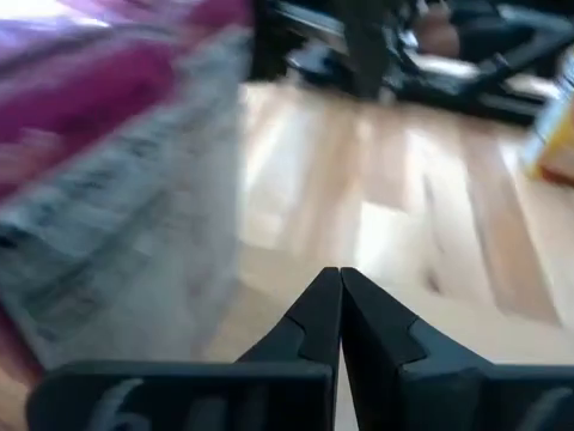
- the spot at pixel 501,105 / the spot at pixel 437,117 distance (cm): 7.4
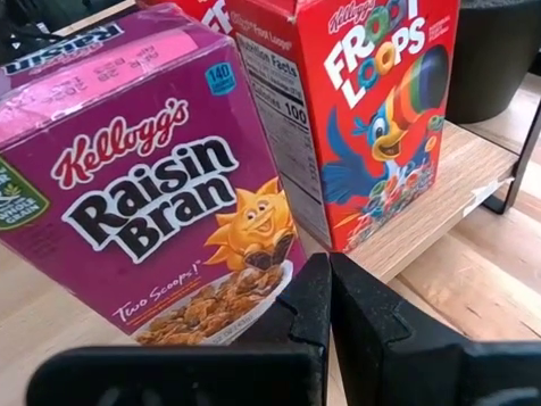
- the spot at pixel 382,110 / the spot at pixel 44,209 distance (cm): 11.1
